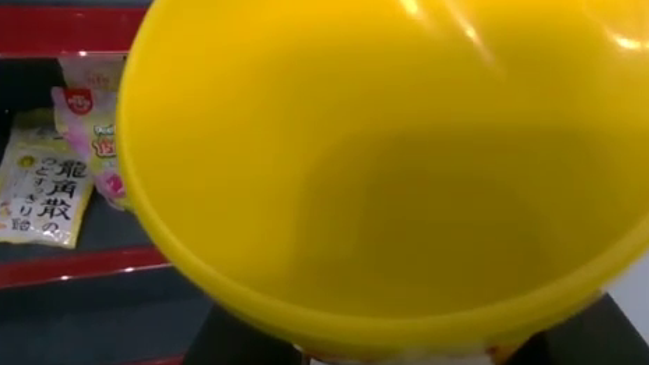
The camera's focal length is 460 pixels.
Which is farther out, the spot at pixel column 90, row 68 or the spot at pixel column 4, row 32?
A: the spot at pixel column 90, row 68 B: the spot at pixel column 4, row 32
A
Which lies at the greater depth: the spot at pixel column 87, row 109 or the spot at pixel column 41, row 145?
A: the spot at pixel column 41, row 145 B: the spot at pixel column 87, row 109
A
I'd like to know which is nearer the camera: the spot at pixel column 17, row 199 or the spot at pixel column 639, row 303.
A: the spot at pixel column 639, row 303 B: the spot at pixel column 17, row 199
B
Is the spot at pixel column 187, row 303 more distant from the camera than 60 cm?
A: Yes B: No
A
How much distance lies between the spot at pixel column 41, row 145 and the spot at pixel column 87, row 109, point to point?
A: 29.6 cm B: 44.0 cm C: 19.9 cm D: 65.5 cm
C
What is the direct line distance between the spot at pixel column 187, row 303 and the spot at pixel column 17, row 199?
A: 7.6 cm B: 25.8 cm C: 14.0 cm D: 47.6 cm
D
